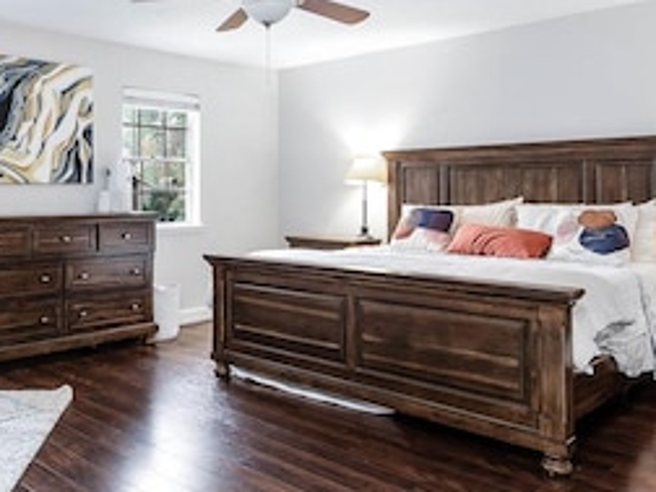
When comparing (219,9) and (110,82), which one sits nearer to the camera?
(219,9)

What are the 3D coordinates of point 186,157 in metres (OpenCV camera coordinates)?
(-1.36, -0.84, 6.46)

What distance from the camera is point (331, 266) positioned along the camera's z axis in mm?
4144

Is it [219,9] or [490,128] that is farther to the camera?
[490,128]

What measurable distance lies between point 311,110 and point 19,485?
4.90 meters

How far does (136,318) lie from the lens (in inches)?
210

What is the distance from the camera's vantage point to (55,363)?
4.71 meters

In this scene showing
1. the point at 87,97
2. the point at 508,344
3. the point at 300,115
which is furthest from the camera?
the point at 300,115

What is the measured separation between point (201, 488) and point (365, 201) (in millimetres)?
4016

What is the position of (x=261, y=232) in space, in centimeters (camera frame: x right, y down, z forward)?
(-73, -15, 720)

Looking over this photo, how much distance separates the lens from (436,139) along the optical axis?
20.1 ft

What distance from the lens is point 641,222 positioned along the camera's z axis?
5114 millimetres

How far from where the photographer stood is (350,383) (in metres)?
4.02

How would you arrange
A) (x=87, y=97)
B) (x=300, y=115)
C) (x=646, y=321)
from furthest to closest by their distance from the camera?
(x=300, y=115) → (x=87, y=97) → (x=646, y=321)

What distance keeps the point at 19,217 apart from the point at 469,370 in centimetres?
290

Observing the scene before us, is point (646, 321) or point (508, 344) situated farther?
point (646, 321)

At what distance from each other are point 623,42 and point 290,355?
3.20 metres

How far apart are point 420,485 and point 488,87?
3641 mm

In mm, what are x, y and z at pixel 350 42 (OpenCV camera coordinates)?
(144, -1723, 5964)

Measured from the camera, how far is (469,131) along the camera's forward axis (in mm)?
5961

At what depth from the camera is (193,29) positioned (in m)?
5.19

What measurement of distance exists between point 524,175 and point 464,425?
2547 mm

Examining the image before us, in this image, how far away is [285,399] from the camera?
4.21 m
